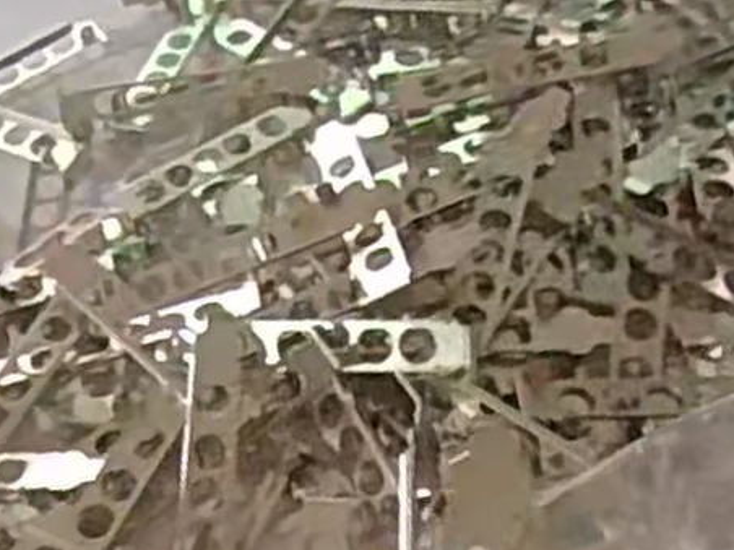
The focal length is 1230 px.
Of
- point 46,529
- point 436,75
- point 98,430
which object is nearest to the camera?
point 46,529

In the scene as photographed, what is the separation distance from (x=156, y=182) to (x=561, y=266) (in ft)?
0.57

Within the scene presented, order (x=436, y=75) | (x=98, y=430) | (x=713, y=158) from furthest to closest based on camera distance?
(x=436, y=75)
(x=713, y=158)
(x=98, y=430)

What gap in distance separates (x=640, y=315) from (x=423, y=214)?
0.296 ft

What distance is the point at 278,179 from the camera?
21.13 inches

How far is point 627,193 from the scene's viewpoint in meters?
0.49

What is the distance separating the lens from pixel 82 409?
1.487 ft

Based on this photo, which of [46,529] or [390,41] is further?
[390,41]

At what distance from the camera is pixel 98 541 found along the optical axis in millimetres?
401

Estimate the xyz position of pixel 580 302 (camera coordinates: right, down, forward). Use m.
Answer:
(0.077, 0.010, 0.459)

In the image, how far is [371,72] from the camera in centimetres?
56.2

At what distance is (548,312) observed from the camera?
456 mm

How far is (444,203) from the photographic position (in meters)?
0.49

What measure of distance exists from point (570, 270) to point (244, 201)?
0.14 m

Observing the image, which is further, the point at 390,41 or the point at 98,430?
the point at 390,41

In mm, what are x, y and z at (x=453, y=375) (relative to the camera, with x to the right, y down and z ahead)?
(30, 35, 428)

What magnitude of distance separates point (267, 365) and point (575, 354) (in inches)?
4.37

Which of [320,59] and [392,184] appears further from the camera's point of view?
[320,59]

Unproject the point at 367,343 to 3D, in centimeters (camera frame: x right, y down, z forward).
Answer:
(0.0, 2.4, 43.7)

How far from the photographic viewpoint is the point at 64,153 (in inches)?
21.23

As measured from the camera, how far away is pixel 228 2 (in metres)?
0.61

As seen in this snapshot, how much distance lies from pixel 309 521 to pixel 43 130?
0.759 feet

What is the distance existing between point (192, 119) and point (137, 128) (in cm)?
2.8
